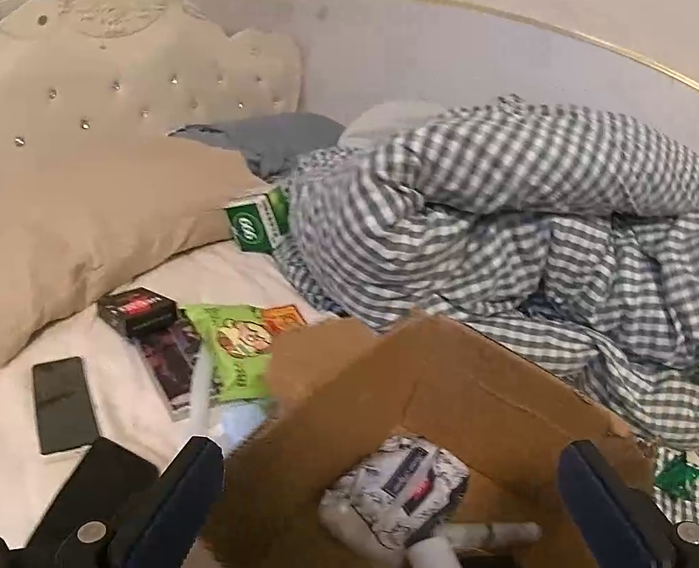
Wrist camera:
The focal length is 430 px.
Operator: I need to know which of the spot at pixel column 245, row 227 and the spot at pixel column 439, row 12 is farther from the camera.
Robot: The spot at pixel column 439, row 12
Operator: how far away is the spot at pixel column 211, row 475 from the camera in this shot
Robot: 10.0 cm
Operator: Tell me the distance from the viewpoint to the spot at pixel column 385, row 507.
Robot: 30.2 cm
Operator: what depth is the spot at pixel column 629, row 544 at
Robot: 6.1 cm
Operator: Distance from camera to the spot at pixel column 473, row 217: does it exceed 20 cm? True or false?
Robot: True
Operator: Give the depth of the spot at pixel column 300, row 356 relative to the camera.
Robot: 27.6 cm
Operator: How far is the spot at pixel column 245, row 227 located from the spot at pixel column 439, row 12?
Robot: 104.3 cm
